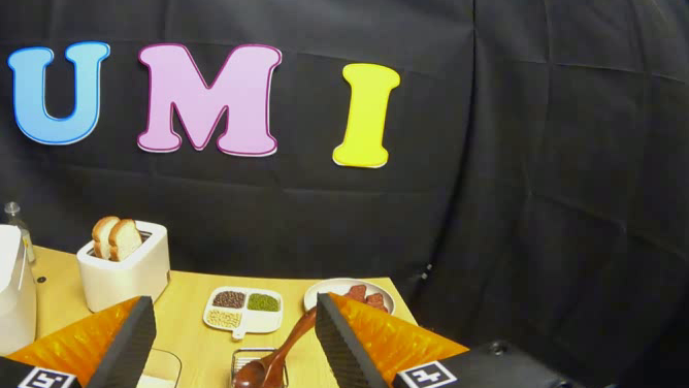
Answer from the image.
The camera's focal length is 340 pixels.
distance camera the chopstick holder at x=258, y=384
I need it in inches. 15.2 in
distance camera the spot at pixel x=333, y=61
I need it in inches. 31.6 in
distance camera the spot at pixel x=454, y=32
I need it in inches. 35.2 in
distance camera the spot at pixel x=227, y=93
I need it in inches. 29.2 in
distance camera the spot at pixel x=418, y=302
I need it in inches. 44.1 in
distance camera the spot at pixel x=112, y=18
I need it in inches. 22.6 in
